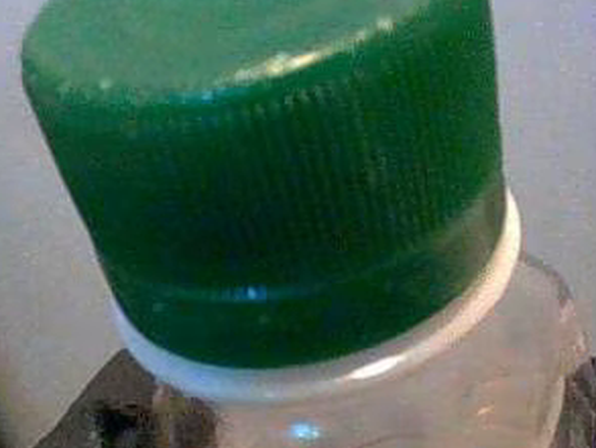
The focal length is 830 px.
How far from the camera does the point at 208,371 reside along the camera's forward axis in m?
0.07

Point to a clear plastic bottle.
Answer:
(289, 133)

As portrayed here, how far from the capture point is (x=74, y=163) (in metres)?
0.06

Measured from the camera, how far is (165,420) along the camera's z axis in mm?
76

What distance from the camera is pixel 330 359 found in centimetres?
6.1

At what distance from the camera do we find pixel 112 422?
76 millimetres

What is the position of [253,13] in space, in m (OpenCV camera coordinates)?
(-0.003, -0.015, 0.060)

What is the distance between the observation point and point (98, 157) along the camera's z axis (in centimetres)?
5.8

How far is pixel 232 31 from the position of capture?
5.9cm

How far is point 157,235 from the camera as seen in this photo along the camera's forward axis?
0.193 ft
